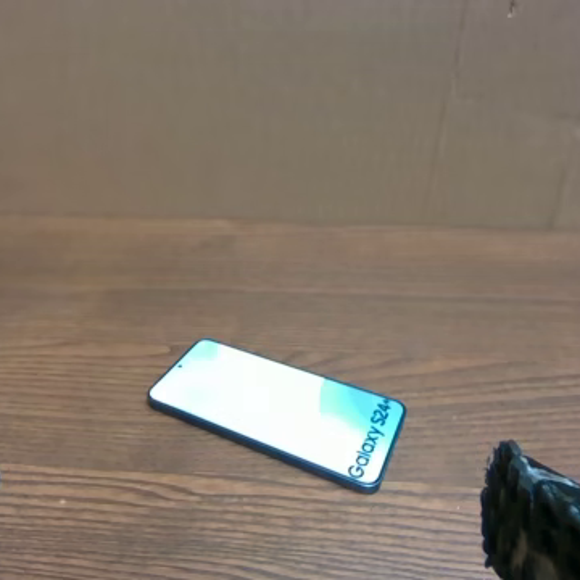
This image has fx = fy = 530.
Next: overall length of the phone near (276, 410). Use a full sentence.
Judging from the image, the phone near (276, 410) is about 161 millimetres long.
